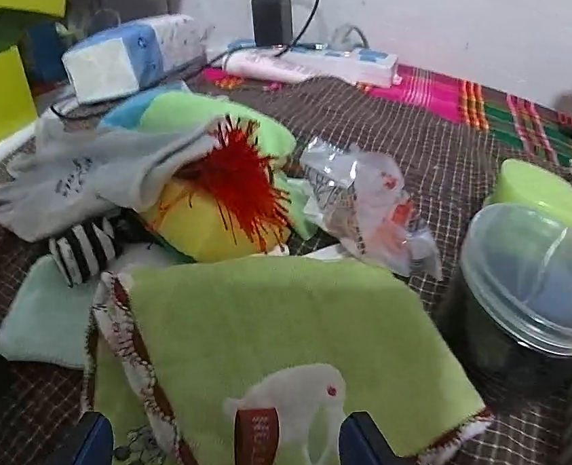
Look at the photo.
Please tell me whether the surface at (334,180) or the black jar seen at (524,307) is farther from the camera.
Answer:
the surface at (334,180)
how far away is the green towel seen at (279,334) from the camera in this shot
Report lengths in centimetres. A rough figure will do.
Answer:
14 centimeters
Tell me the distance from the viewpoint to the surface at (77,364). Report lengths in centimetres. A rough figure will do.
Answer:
15 centimeters
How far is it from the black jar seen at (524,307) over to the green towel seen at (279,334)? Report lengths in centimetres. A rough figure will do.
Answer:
8 centimeters
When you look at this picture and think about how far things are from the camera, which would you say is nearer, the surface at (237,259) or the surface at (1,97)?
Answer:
the surface at (237,259)
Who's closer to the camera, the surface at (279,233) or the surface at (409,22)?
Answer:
the surface at (279,233)
